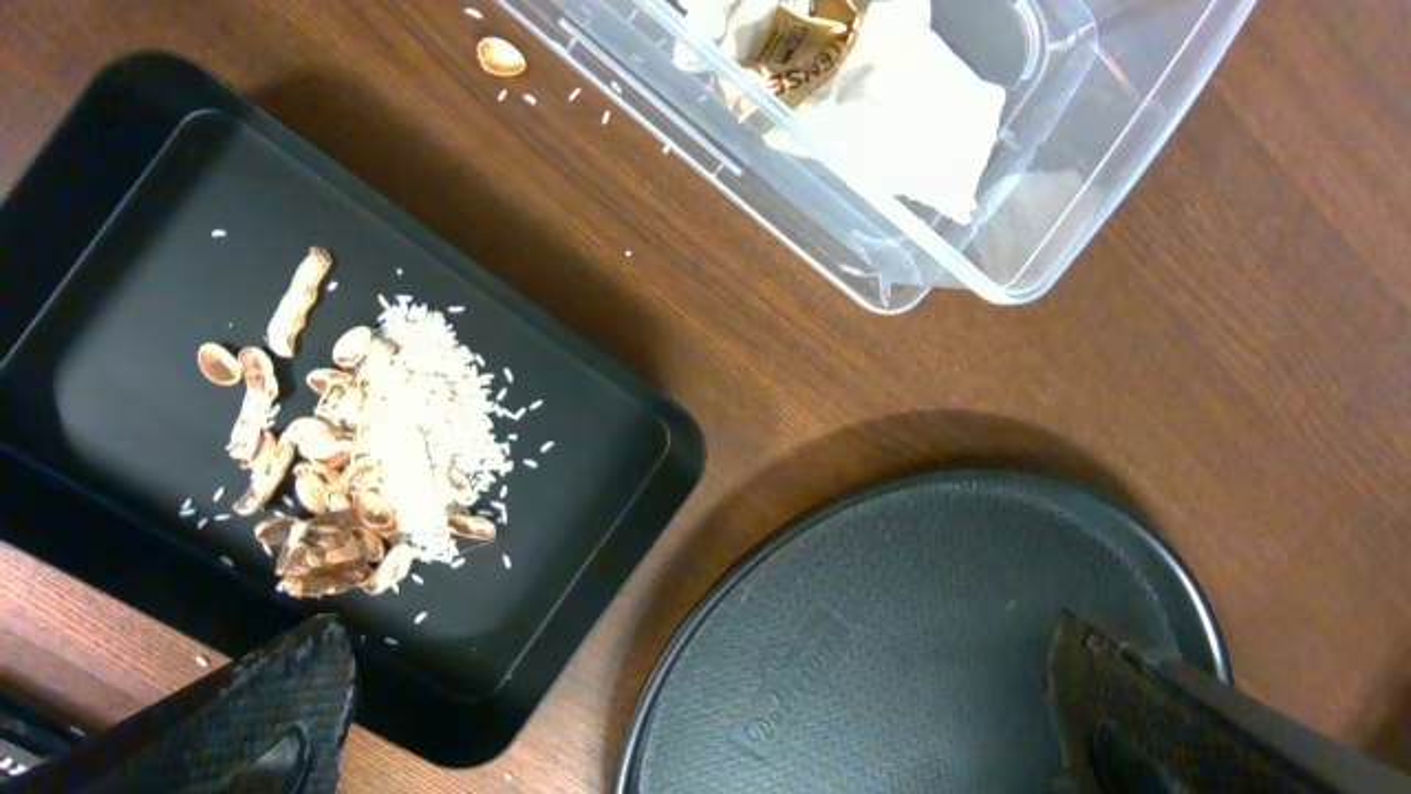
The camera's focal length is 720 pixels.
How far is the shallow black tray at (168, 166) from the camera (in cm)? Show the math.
True size: about 18.8 cm
Opposite edges: (155, 616), (428, 232)
Size in pixels = sqrt((428 - 155)^2 + (616 - 232)^2) = 471 px
Distance from the camera = focal length * true size / size in pixels = 720 * 18.8 / 471 = 28.7 cm
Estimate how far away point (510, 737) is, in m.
0.323
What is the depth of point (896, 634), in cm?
38.4
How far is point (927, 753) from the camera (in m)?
0.397
